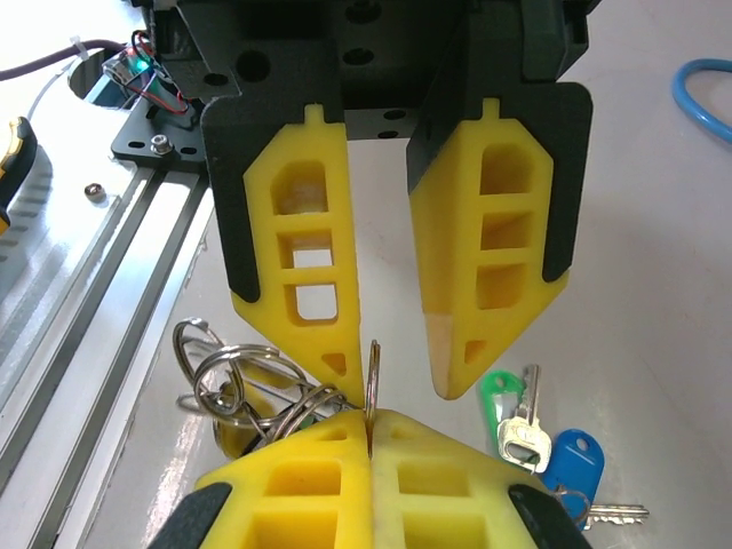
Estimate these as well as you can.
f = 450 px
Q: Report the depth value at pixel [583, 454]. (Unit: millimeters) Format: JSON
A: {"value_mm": 196}
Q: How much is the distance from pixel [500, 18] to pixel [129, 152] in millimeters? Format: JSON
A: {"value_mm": 272}
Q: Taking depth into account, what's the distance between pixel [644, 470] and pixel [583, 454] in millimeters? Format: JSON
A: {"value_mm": 33}
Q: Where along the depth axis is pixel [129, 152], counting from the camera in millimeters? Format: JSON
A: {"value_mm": 288}
